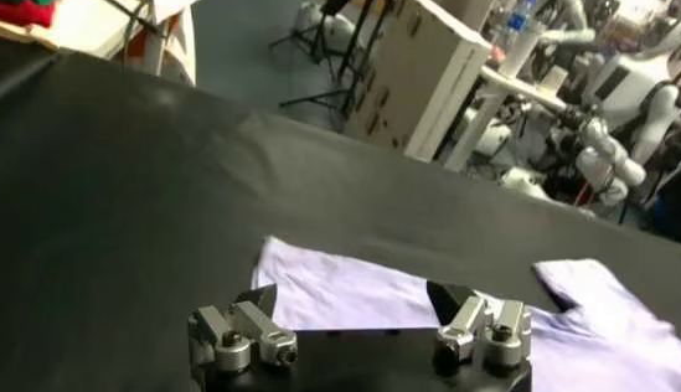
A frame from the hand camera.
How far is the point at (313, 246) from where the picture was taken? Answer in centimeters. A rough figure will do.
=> Depth: 37 cm.
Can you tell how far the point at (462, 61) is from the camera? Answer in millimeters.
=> I'd say 1240 mm.
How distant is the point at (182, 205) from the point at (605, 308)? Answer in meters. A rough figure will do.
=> approx 0.49 m
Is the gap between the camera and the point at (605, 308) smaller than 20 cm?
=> nope
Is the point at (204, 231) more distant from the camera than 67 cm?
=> nope
